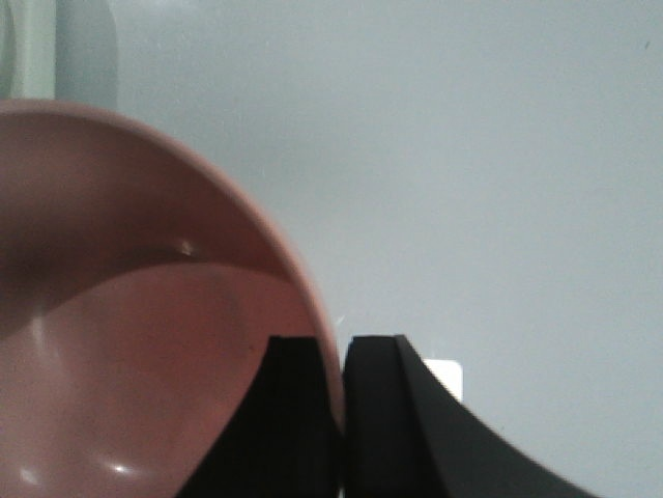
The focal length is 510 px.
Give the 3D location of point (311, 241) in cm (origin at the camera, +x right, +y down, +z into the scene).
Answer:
(-1.0, 0.3, 30.6)

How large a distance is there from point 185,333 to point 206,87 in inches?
7.46

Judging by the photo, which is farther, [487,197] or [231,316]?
[487,197]

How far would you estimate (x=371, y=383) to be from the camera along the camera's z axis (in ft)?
0.31

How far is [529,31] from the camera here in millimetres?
314

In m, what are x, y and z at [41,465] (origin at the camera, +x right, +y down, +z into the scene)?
(-0.085, 0.068, 0.153)

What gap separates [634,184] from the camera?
0.32 metres

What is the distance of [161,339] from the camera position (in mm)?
163

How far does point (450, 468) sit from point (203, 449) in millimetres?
110

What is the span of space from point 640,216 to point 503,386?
0.13 m

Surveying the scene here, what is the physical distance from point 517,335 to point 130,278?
23.7 centimetres

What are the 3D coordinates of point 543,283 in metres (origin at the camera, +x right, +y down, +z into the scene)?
(0.131, 0.028, 0.313)

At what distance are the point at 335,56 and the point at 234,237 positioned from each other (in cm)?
18.7

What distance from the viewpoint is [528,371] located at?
0.31 metres

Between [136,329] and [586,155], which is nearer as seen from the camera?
[136,329]

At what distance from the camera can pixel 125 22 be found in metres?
0.31

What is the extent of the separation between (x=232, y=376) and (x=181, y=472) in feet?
0.10

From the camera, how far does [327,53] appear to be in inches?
12.18

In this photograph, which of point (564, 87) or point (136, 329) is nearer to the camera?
point (136, 329)

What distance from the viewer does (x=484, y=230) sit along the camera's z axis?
1.023ft

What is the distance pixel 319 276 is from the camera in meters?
0.31
